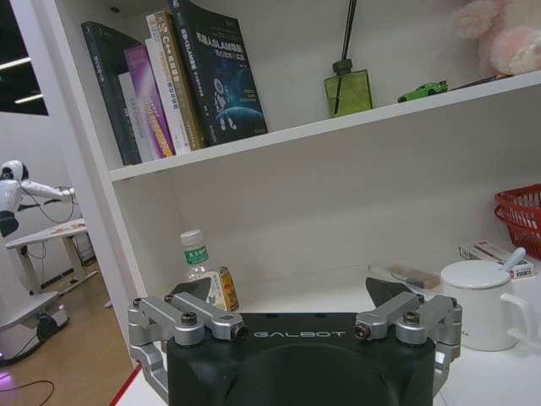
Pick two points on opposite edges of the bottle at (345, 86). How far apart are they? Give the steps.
Actual size ≈ 8.7 cm
Edge pixels: (325, 90), (369, 83)
Size in the image = √((369 - 325)² + (90 - 83)²) = 45 px
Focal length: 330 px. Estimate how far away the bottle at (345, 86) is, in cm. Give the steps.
Depth = focal length · actual size / size in the image = 330 · 8.7 / 45 = 63.8 cm
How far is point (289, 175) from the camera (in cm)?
76.1
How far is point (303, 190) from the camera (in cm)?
76.6
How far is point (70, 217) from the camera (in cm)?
422.9
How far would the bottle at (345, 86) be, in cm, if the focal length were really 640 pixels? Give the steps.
Depth = focal length · actual size / size in the image = 640 · 8.7 / 45 = 123.7 cm
